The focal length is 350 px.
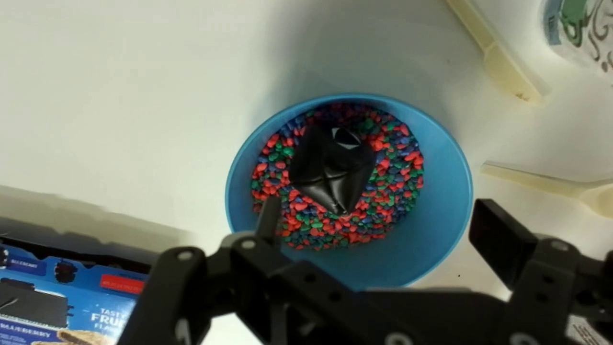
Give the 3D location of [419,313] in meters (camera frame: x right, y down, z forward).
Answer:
(0.028, 0.035, 0.088)

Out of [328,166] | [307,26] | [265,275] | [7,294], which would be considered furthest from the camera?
[7,294]

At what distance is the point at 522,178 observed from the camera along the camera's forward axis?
306 millimetres

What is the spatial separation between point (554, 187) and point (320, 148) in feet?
0.754

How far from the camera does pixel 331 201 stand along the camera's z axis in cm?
22.5

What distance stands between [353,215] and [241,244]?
188 millimetres

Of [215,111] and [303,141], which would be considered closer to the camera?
[303,141]

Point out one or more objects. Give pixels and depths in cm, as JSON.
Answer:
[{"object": "blue bowl", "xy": [448, 191], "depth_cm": 26.5}]

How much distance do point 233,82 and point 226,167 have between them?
7.7cm

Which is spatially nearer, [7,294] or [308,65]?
[308,65]

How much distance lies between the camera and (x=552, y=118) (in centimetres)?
28.0

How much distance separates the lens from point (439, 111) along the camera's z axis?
0.921 ft

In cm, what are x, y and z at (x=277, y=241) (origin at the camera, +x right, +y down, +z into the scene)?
(-1.2, 2.5, 13.3)

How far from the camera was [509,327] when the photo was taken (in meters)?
0.073

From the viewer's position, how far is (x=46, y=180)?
32.6cm

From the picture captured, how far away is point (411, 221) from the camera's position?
0.989 ft

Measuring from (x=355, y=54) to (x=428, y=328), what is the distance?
219mm

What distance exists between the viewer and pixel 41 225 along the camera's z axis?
353 mm
